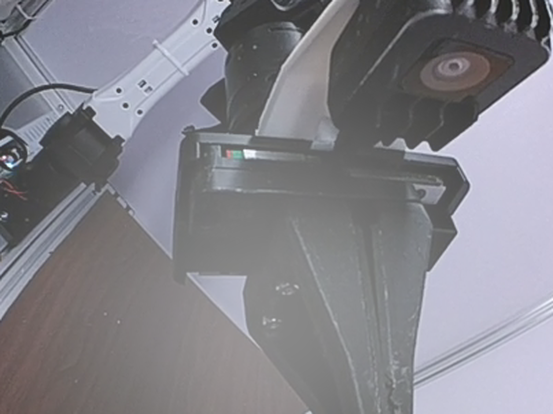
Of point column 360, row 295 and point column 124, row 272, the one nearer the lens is point column 360, row 295.
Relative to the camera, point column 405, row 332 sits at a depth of 11.7 cm.
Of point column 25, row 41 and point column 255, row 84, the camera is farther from point column 25, row 41.
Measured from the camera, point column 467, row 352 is 88.1 cm away.
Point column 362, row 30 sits 9.2 cm from the camera.
